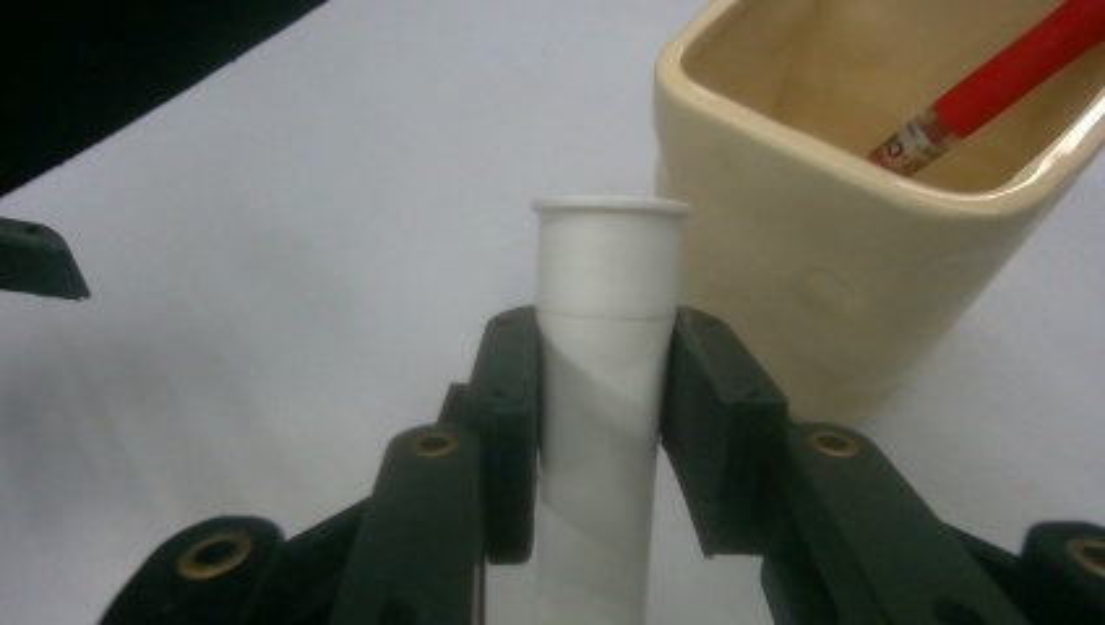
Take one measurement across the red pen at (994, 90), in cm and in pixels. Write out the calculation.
Actual size ≈ 1.1 cm
Opposite edges: (978, 68), (1007, 109)
Size in pixels = sqrt((1007 - 978)^2 + (109 - 68)^2) = 50 px
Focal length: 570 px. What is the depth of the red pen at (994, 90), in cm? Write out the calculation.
Distance = focal length * actual size / size in pixels = 570 * 1.1 / 50 = 12.5 cm
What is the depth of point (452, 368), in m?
0.228
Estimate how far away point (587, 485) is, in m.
0.080
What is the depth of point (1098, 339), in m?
0.192
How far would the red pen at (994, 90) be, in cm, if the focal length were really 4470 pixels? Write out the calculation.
Distance = focal length * actual size / size in pixels = 4470 * 1.1 / 50 = 98.3 cm
